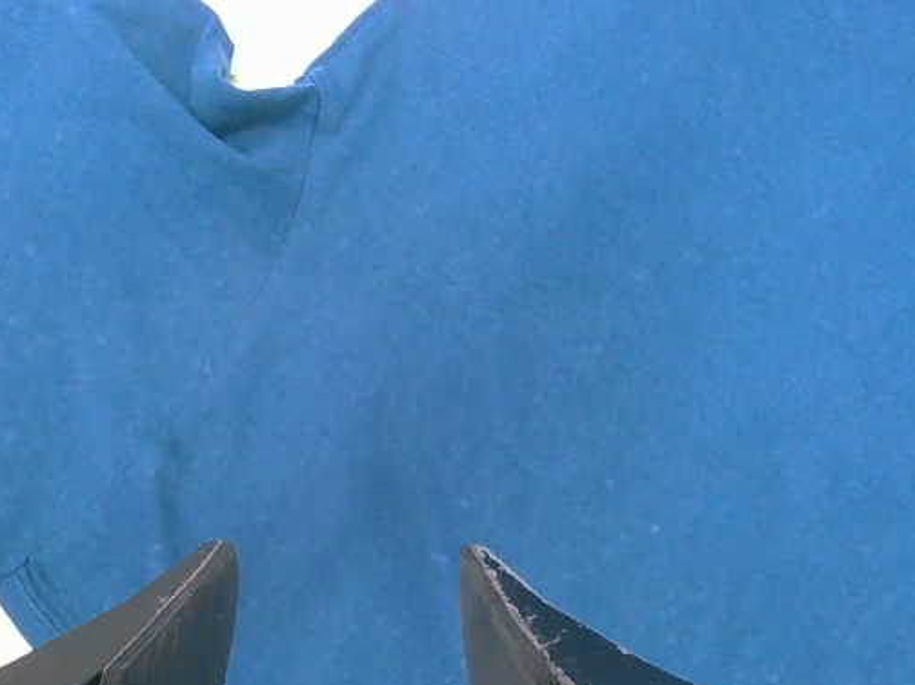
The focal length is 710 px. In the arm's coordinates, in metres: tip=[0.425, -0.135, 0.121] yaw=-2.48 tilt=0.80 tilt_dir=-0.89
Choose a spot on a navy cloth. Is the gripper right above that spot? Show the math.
Navy cloth: pixel (568, 286)
Going straight down, the gripper lands at: (364, 498)
Gap right in the image ≈ 0.072 m
Gap up in the image ≈ 0.077 m
Image right, in the arm's axes = (cos(yaw), sin(yaw)) = (cos(-2.48), sin(-2.48)) = (-0.789, -0.614)
Image up, in the arm's axes = (-sin(yaw), cos(yaw)) = (0.614, -0.789)
Move = gap right × image right + gap up × image up = 0.072 × (-0.789, -0.614) + 0.077 × (0.614, -0.789) = (-0.010, -0.105) m
Goal = tip + move = (0.425, -0.135) + (-0.010, -0.105) = (0.415, -0.240) m
Length of the move = √((-0.010)² + (-0.105)²) = 0.105 m
Lined up (within 0.02 m)? 0.105 ≥ 0.02, so no
